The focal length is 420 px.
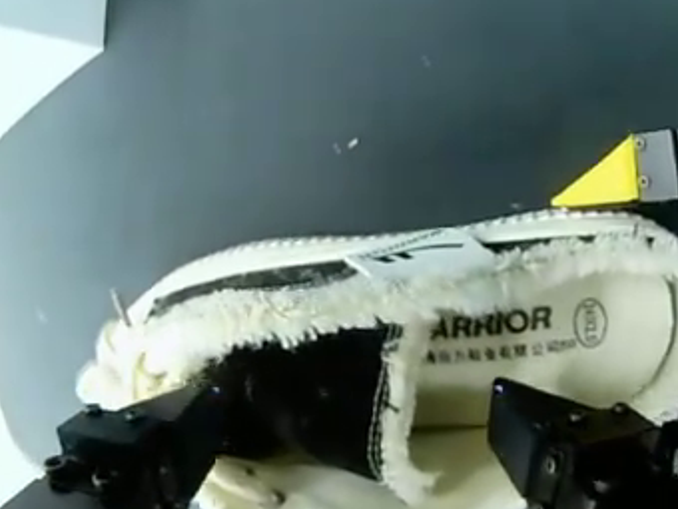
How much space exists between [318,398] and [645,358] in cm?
11.2

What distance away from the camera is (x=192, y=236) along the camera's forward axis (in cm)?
21.1

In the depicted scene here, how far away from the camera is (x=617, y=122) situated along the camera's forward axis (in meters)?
0.13

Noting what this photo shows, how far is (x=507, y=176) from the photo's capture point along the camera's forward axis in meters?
0.15

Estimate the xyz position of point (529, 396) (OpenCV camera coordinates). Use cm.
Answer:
(4.7, 3.6, 9.3)

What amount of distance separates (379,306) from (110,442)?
68mm

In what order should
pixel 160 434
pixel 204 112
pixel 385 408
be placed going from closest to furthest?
pixel 160 434
pixel 385 408
pixel 204 112

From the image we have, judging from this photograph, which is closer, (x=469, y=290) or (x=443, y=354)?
(x=469, y=290)

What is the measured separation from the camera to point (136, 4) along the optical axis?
21.2 centimetres

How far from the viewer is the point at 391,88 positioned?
0.16m

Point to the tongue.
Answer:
(326, 396)

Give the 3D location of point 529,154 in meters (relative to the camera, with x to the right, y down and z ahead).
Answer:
(0.071, -0.037, 0.144)

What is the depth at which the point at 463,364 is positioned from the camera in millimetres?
140

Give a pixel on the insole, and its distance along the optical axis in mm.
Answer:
(543,350), 130 mm

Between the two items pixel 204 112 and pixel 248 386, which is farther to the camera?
pixel 204 112

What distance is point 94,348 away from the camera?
0.27 m

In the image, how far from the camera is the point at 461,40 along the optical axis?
14.7cm

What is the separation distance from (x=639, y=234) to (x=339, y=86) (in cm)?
13.0

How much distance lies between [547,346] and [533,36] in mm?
117
